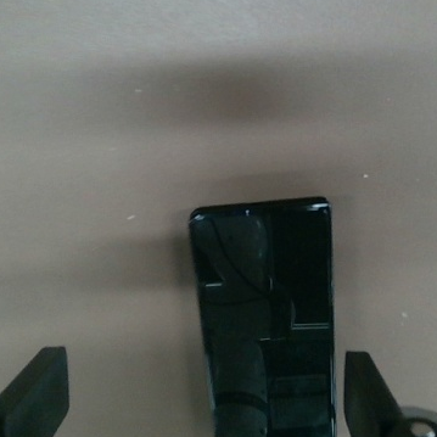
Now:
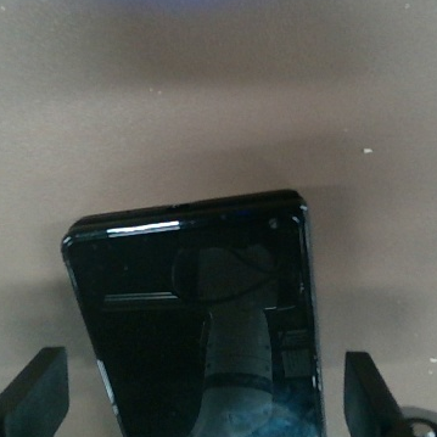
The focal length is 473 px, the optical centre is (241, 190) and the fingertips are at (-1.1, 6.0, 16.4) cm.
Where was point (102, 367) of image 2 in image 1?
[200, 314]
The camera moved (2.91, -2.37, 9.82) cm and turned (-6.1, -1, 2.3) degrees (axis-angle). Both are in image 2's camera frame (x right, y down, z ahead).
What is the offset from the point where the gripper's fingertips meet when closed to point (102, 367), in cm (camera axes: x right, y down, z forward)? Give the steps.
Match in image 1: (200, 314)
Lens distortion: small
With the camera's turn undone = (200, 314) rotated by (6.1, 1, -2.3) degrees = (213, 263)
Disparity in x = 213 - 102 = 111 px
Pixels from centre = 213 - 241 = -28 px
Depth = (focal length * move right - pixels from centre * move ahead) / disparity = (473 * 2.91 - (-28) * 9.82) / 111 = (1376.43 - (-274.96)) / 111 = 1651.39 / 111 = 14.9 cm
Right of the camera = (x - centre x) * depth / focal length = (102 - 241) * 14.9 / 473 = -4.4 cm
Down from the camera = (y - centre y) * depth / focal length = (367 - 190) * 14.9 / 473 = 5.6 cm
From the fingertips = (right, down, depth) - fingertips = (-4.4, 5.6, 14.9) - (-1.1, 6.0, 16.4) = (-3.3, -0.4, -1.5) cm
Between the fingers? maybe
